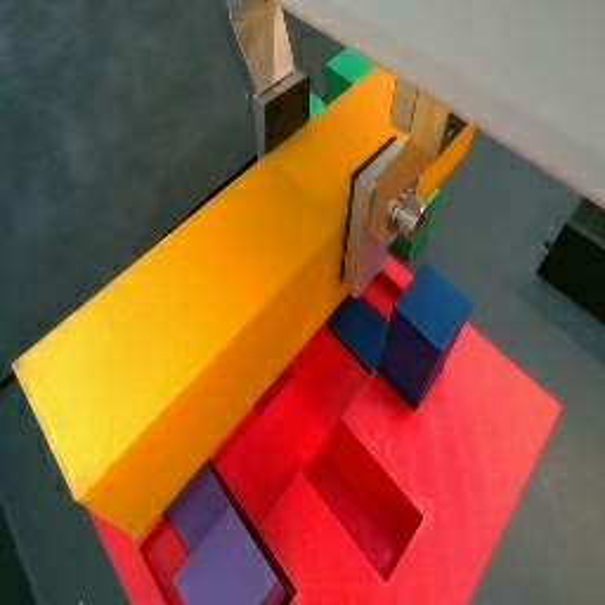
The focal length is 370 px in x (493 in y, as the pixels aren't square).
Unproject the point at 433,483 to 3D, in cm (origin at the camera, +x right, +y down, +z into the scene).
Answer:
(7.8, 7.5, 20.7)

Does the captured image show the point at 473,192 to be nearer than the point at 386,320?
No

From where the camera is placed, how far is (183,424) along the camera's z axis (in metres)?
0.098

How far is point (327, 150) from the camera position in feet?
0.443

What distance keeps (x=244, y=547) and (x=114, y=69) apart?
0.329 m

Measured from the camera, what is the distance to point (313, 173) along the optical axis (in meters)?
0.129

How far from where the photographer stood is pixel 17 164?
300 millimetres

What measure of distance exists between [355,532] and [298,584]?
0.206ft

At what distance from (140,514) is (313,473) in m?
0.170

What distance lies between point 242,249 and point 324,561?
144 millimetres

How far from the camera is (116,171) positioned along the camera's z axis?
0.336 m

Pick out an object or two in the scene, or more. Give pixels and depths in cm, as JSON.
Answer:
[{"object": "bar", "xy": [204, 334], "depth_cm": 9.8}]

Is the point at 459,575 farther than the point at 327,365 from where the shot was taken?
No

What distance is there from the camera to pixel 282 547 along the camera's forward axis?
7.78 inches

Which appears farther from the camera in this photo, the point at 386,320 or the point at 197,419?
the point at 386,320

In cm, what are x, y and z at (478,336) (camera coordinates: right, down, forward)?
(12.1, 1.6, 24.4)

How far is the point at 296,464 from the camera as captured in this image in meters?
0.225

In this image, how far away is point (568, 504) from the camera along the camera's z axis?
9.74 inches
